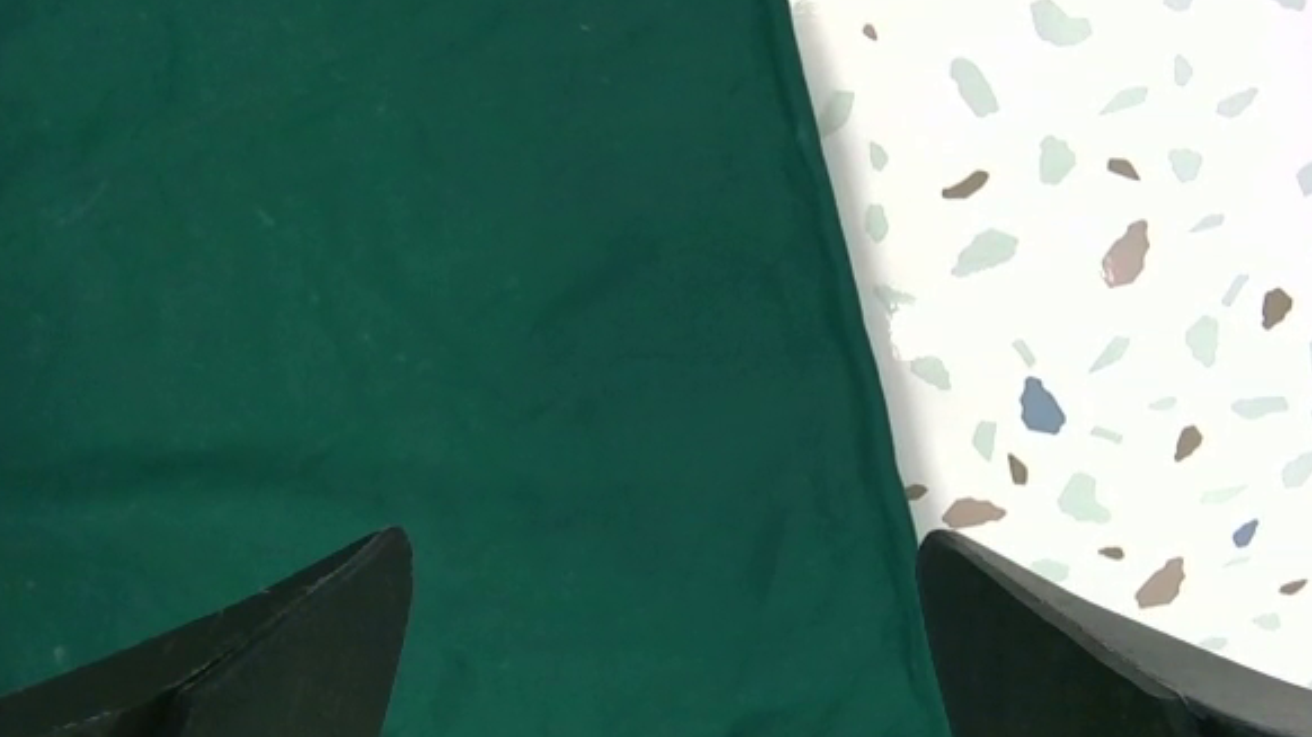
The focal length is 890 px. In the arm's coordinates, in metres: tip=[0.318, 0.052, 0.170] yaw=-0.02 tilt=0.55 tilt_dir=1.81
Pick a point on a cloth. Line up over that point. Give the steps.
Cloth: pixel (361, 212)
Where the gripper would land: (741, 342)
Gap right in the image ≈ -0.129 m
Gap up in the image ≈ 0.041 m
Image right, in the arm's axes = (cos(yaw), sin(yaw)) = (cos(-0.02), sin(-0.02)) = (1.000, -0.020)
Image up, in the arm's axes = (-sin(yaw), cos(yaw)) = (0.020, 1.000)
Move = gap right * image right + gap up * image up = -0.129 * (1.000, -0.020) + 0.041 * (0.020, 1.000) = (-0.128, 0.044) m
New position = tip + move = (0.318, 0.052) + (-0.128, 0.044) = (0.190, 0.096) m
Length of the move = sqrt((-0.128)^2 + 0.044^2) = 0.135 m
Lined up before moving (within 0.02 m)? 0.135 >= 0.02, so no
